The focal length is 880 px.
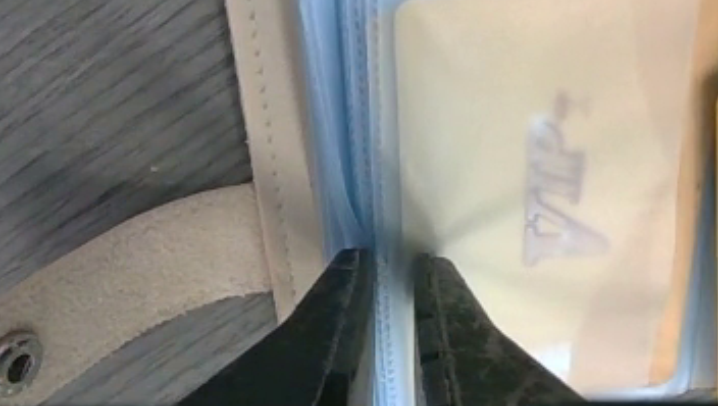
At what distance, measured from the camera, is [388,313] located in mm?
154

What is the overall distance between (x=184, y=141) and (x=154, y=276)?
0.02 metres

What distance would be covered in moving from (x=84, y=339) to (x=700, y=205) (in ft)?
0.35

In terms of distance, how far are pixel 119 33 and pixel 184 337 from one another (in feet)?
0.19

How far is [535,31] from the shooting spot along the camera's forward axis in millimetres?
133

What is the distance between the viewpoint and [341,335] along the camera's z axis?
0.11m

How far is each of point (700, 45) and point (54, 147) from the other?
104 mm

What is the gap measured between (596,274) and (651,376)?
0.094 ft

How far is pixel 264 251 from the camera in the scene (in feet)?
0.51

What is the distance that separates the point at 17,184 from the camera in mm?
144

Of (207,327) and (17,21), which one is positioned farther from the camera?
(207,327)

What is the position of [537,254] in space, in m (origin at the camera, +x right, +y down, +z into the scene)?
(0.031, 0.009, 0.151)

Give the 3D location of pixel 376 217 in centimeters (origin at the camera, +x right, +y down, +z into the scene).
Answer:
(0.3, 0.2, 14.5)

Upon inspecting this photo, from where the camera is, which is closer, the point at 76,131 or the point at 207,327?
the point at 76,131

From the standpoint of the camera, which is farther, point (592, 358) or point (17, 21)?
point (592, 358)

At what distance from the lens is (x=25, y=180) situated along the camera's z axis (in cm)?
14.4

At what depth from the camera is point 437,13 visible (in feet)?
0.43

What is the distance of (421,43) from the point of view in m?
0.13

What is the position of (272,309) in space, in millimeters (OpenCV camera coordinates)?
(-16, 19, 164)

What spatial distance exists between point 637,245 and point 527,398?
0.08 metres

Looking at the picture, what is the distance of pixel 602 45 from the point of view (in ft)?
0.45
